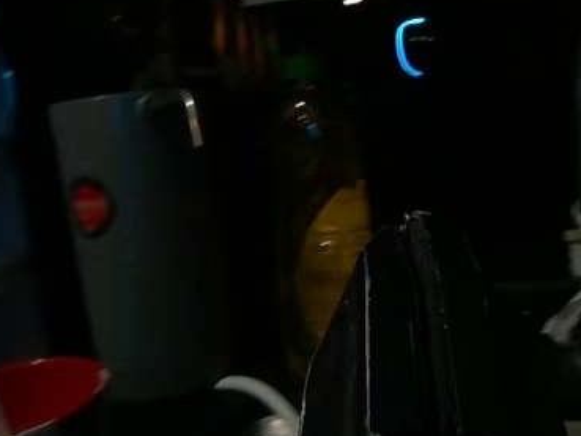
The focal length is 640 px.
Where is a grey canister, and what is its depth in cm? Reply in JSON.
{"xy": [129, 147], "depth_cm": 47.1}
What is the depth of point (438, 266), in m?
0.086
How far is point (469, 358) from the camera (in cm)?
7.2
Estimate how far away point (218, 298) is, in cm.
51.5
